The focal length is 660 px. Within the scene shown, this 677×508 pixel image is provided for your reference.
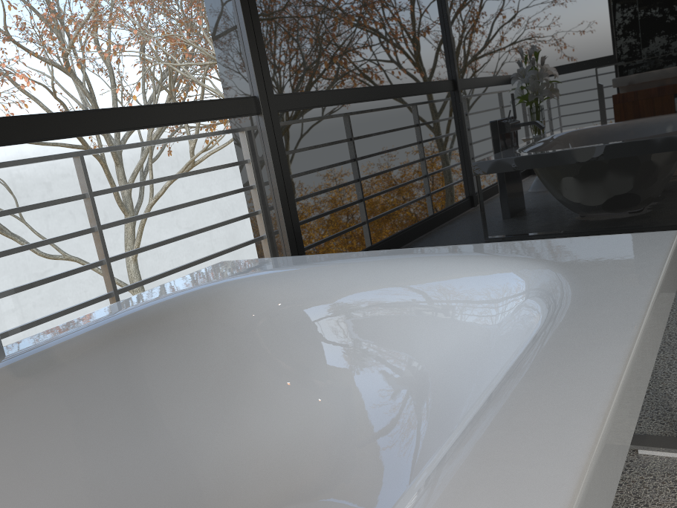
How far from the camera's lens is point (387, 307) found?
1.61 meters

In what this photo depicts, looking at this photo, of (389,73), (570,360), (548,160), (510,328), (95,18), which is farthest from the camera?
(95,18)

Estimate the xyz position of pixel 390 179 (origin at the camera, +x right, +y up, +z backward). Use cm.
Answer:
(24, 35, -306)

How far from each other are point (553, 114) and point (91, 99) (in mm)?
14443

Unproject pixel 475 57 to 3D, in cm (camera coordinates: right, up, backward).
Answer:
(56, 81, -272)

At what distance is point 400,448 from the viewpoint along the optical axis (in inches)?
59.5

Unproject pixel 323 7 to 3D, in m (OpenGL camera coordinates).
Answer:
(-0.07, 1.13, -3.02)

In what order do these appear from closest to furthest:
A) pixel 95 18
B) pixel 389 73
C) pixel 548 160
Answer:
pixel 548 160
pixel 389 73
pixel 95 18

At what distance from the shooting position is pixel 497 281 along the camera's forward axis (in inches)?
55.4

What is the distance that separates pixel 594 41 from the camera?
247cm

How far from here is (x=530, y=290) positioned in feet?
4.20

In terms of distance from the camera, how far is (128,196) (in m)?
17.4

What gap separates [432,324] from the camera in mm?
1538

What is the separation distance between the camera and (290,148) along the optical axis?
330cm

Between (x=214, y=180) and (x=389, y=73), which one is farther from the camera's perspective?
(x=214, y=180)

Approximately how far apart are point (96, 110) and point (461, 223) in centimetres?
158

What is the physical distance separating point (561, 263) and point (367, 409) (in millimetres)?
597

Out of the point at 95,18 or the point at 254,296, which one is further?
the point at 95,18

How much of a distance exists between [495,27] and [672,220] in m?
1.02

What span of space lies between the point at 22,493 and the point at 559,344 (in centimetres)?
103

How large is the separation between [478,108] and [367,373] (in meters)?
1.54

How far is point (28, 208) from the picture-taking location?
4986 mm
